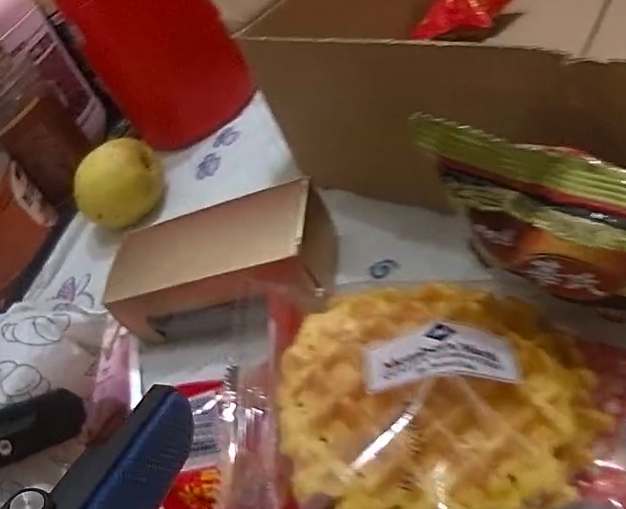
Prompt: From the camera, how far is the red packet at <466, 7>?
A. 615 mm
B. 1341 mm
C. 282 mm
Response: C. 282 mm

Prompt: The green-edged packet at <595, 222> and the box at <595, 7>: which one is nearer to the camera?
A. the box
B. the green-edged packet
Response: B. the green-edged packet

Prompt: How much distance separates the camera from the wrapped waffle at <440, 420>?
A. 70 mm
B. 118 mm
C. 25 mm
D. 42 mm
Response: B. 118 mm

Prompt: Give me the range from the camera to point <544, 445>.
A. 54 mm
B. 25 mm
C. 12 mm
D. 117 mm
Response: D. 117 mm

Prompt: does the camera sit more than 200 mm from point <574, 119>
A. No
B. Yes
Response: A. No

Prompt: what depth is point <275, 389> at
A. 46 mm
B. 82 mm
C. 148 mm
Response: C. 148 mm

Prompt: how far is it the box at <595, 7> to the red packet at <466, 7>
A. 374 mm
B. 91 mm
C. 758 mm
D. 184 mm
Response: B. 91 mm

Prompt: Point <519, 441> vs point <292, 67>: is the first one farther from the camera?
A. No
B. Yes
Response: A. No

